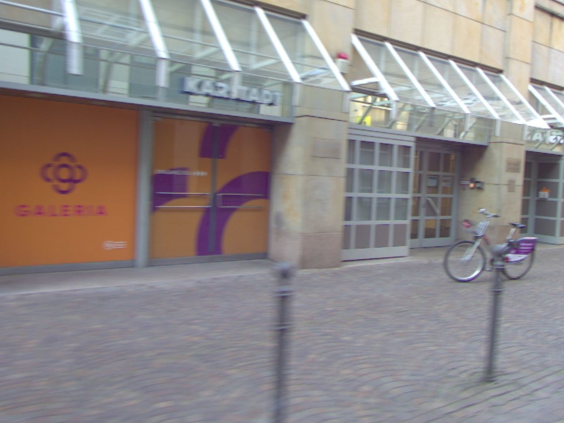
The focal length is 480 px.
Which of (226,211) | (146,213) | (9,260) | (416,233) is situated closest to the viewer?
(9,260)

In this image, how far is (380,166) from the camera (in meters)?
9.22

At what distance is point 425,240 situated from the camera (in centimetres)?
1100

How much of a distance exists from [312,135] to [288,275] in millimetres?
2187

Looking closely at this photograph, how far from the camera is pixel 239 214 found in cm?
837

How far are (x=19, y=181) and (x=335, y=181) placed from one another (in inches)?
180

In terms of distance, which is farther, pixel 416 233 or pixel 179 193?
pixel 416 233

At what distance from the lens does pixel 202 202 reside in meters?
7.99

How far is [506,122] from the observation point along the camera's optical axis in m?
10.4

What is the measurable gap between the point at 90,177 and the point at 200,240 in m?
1.94

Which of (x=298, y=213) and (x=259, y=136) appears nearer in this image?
(x=298, y=213)

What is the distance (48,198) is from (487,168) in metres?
8.69

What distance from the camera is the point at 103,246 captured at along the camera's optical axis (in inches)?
284

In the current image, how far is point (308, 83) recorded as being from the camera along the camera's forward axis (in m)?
7.60

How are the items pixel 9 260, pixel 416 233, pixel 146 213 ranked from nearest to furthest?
1. pixel 9 260
2. pixel 146 213
3. pixel 416 233

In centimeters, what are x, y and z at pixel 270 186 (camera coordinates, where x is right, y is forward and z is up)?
(-18, 843, 42)

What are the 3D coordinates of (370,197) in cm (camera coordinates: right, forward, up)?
(166, 898, 26)

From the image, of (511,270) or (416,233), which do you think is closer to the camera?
(511,270)

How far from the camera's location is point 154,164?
24.6ft

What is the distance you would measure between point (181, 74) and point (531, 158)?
10408 millimetres

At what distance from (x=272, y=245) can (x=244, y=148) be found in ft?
5.42

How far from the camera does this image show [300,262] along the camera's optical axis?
7.77 metres

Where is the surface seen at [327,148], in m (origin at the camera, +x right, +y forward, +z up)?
(0.74, 7.82, 0.98)
